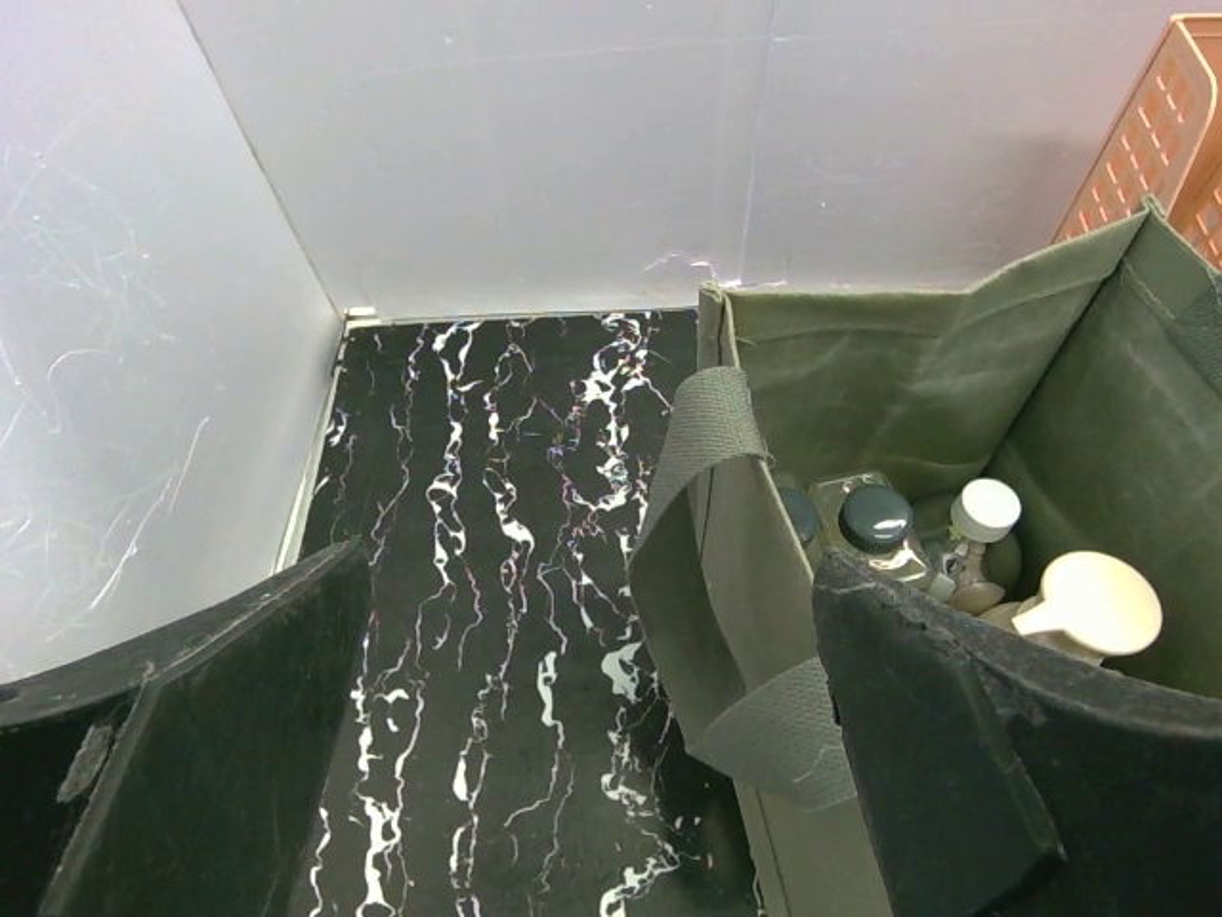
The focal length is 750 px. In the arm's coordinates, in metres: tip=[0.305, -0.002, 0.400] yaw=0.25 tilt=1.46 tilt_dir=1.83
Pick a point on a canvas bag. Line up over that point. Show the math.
Canvas bag: at (936, 390)
Going straight down, the gripper lands at: (622, 832)
Error right in the image ~ 0.161 m
Error up in the image ~ 0.169 m
Image right, in the arm's axes = (cos(yaw), sin(yaw)) = (cos(0.25), sin(0.25)) = (0.969, 0.247)
Image up, in the arm's axes = (-sin(yaw), cos(yaw)) = (-0.247, 0.969)
Move = error right * image right + error up * image up = 0.161 * (0.969, 0.247) + 0.169 * (-0.247, 0.969) = (0.114, 0.204) m
Target = tip + move = (0.305, -0.002) + (0.114, 0.204) = (0.419, 0.202) m
Length of the move = sqrt(0.114**2 + 0.204**2) = 0.234 m
Lined up to begin with (within 0.02 m)? 0.234 >= 0.02, so no
